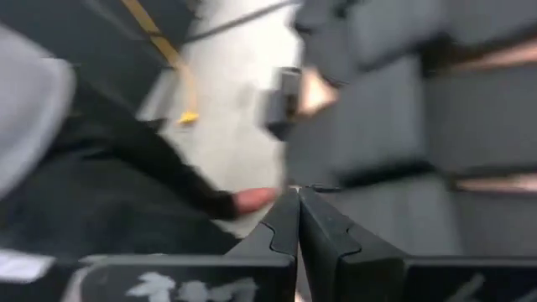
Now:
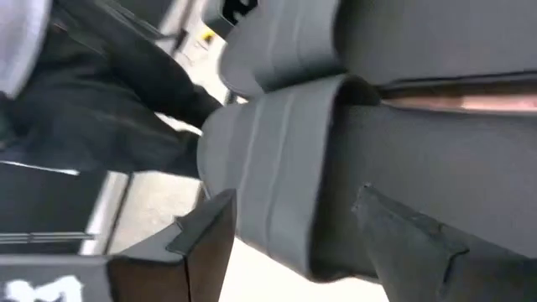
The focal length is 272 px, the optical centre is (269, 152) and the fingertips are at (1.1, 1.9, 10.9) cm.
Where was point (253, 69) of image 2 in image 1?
[330, 167]
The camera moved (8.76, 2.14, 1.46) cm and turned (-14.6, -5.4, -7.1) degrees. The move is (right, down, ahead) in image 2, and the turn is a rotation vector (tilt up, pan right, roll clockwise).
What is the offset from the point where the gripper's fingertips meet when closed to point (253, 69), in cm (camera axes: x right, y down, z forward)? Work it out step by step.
In image 1: (330, 167)
Lens distortion: small
With the camera's turn undone = (330, 167) rotated by (14.6, 5.4, 7.1) degrees = (361, 106)
Parallax in x = 361 - 253 = 108 px
Pixels from centre = 361 - 269 = 92 px
Depth = (focal length * move right - pixels from centre * move ahead) / parallax = (272 * 8.76 - 92 * 1.46) / 108 = (2382.72 - 134.32) / 108 = 2248.4 / 108 = 20.8 cm
Right of the camera = (x - centre x) * depth / focal length = (253 - 269) * 20.8 / 272 = -1.2 cm
Down from the camera = (y - centre y) * depth / focal length = (69 - 152) * 20.8 / 272 = -6.3 cm
From the fingertips = (right, down, depth) - fingertips = (-1.2, -6.3, 20.8) - (1.1, 1.9, 10.9) = (-2.3, -8.2, 9.9) cm
Is that point where the fingertips would close? no
